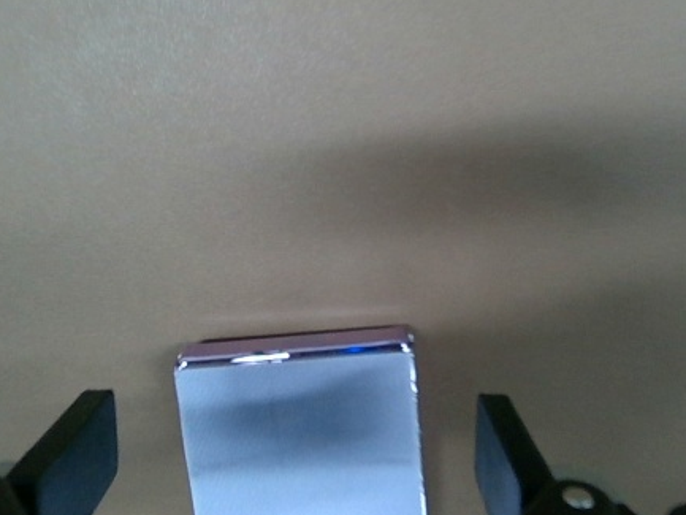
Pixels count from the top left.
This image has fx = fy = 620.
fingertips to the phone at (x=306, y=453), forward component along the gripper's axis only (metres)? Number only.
0.022
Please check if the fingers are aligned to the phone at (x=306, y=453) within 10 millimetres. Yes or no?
No.
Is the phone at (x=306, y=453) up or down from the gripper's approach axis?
down
